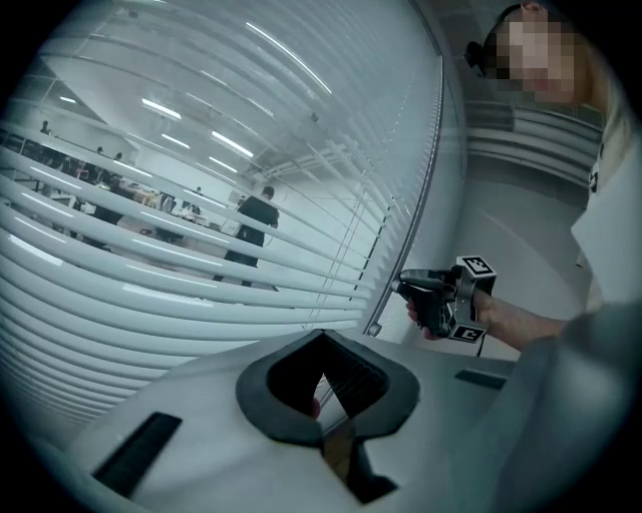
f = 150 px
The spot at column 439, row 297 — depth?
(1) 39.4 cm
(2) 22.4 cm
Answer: 2
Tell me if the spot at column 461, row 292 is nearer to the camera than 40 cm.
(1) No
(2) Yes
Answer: 2
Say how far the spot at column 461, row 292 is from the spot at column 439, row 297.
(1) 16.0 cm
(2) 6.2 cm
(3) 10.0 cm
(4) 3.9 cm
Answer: 4
